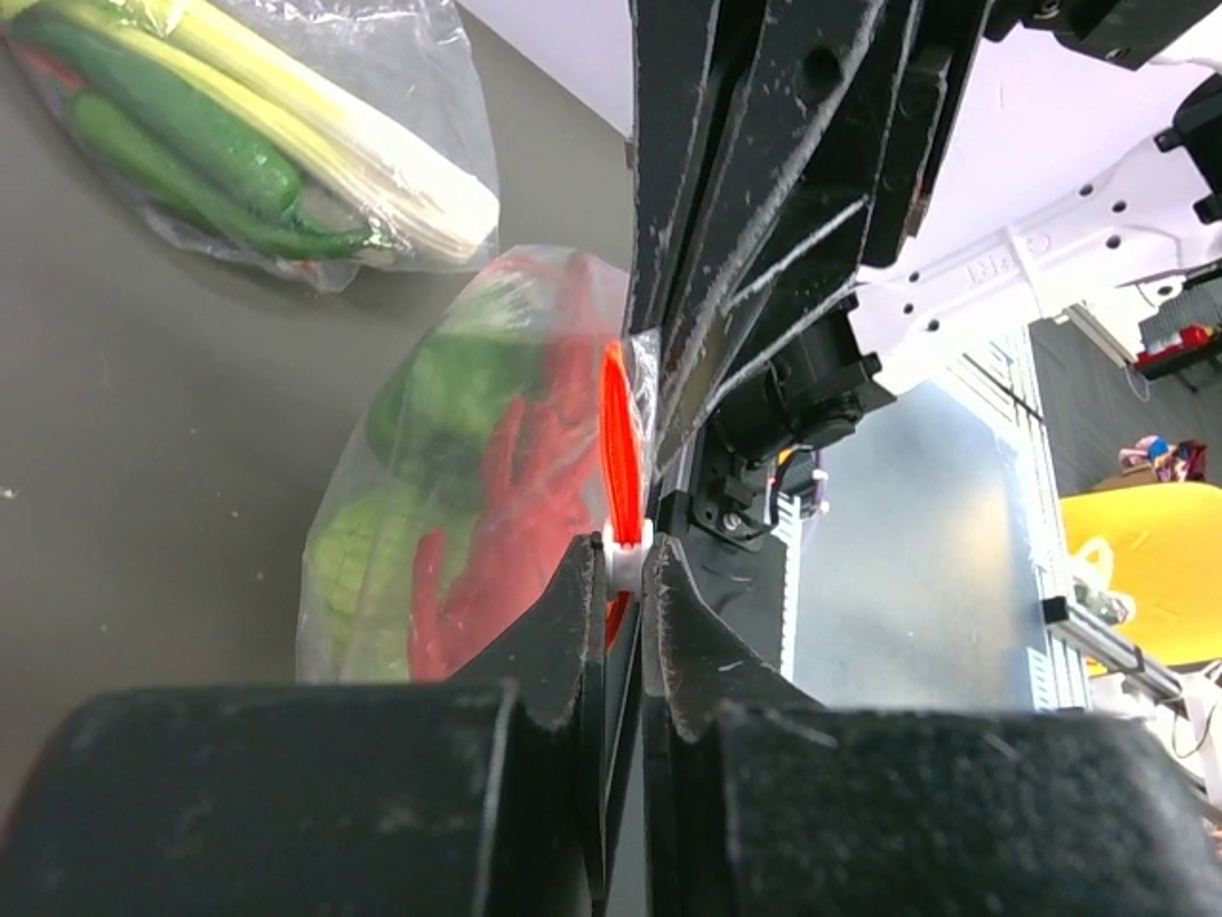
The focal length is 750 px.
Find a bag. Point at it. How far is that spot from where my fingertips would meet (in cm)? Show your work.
Where the fingertips would meet: at (625, 556), depth ≈ 14.9 cm
Bag: at (308, 142), depth ≈ 39.5 cm
Forward = object depth - fingertip depth = 39.5 - 14.9 = 24.6 cm
Right of the fingertips ≈ -16.8 cm
Down from the fingertips ≈ -18.8 cm
Distance = sqrt(forward^2 + right^2 + down^2) = sqrt(24.6^2 + (-16.8)^2 + (-18.8)^2) = 35.2 cm
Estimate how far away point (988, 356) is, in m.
1.009
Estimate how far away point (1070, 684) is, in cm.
80.8
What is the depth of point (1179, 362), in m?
4.140
